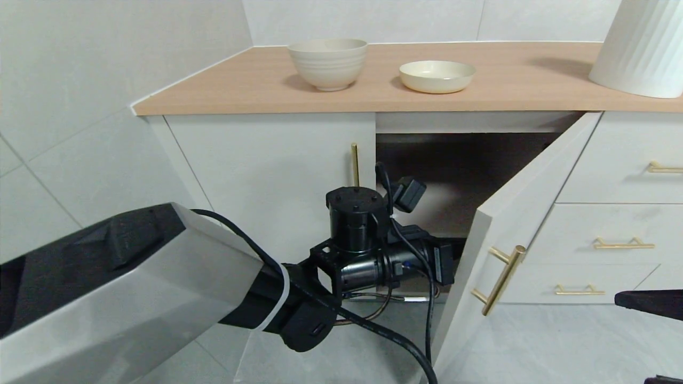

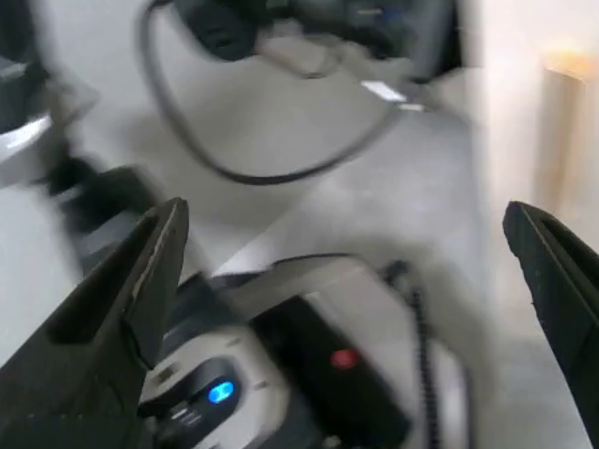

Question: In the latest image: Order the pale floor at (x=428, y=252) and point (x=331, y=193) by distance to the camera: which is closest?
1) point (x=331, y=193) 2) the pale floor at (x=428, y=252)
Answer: 2

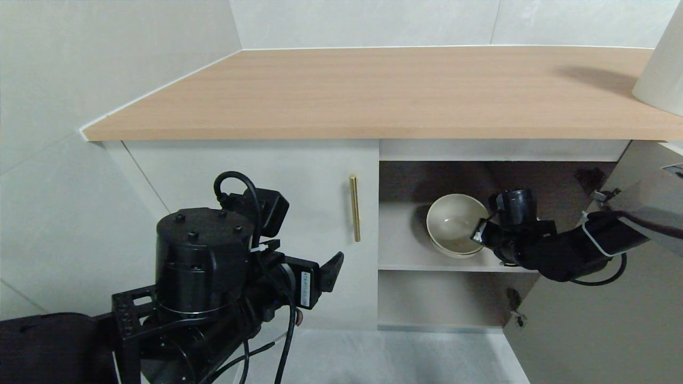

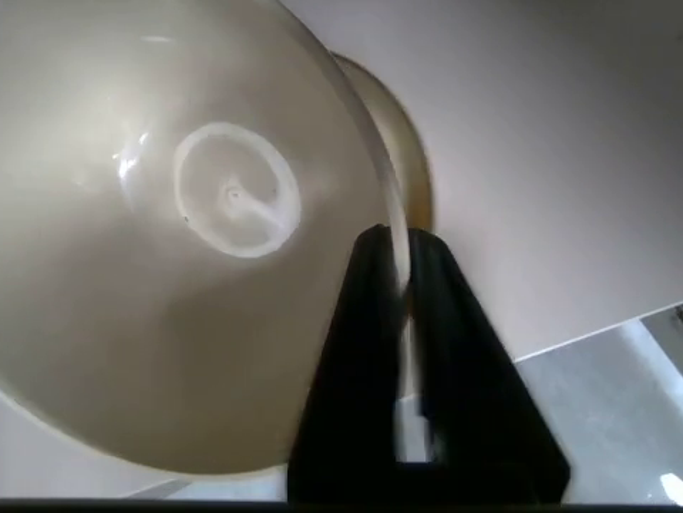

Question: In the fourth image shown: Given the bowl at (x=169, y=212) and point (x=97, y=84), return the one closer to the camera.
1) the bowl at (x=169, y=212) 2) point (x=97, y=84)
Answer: 2

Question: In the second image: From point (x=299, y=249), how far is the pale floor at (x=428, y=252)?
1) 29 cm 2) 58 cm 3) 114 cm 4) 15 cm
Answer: 1

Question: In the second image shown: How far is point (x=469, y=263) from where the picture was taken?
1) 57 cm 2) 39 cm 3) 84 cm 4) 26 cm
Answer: 3

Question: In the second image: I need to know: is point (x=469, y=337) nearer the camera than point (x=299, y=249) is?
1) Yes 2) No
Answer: 1

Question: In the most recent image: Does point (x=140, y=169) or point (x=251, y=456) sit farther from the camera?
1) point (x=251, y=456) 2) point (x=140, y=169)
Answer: 2

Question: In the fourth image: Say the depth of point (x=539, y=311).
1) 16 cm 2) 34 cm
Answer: 1

